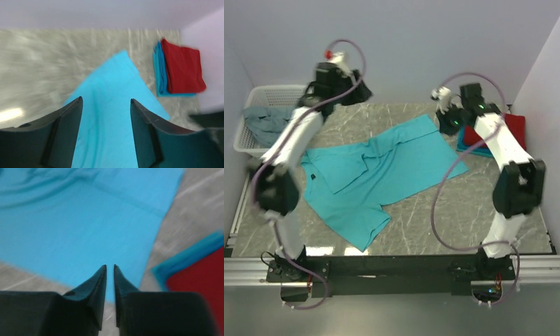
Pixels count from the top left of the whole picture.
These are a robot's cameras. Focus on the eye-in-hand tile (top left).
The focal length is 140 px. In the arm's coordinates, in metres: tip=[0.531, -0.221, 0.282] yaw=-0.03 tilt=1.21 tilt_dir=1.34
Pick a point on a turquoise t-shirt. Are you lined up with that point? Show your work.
Turquoise t-shirt: pixel (112, 115)
Going straight down, the gripper lands at: (65, 114)
Offset right in the picture ≈ 0.142 m
Offset up in the picture ≈ 0.003 m
Picture right, in the arm's axes = (cos(yaw), sin(yaw)) = (cos(-0.03), sin(-0.03)) = (1.000, -0.030)
Picture up, in the arm's axes = (-sin(yaw), cos(yaw)) = (0.030, 1.000)
Move = offset right · picture right + offset up · picture up = 0.142 · (1.000, -0.030) + 0.003 · (0.030, 1.000) = (0.142, -0.001) m
Goal = tip + move = (0.531, -0.221) + (0.142, -0.001) = (0.673, -0.222) m
Length of the move = √(0.142² + (-0.001)²) = 0.142 m
Lined up (within 0.02 m)? 0.142 ≥ 0.02, so no
